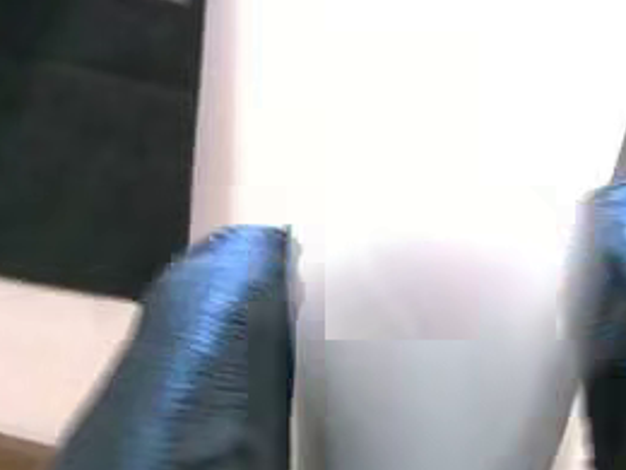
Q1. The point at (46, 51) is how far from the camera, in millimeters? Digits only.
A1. 647

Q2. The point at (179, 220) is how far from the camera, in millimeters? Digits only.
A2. 717

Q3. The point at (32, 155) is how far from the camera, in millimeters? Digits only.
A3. 705

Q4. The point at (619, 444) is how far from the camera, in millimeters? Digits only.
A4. 82

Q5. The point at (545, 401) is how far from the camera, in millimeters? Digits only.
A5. 87

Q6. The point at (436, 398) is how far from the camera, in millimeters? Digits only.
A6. 84

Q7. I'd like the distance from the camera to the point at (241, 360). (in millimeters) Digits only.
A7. 84

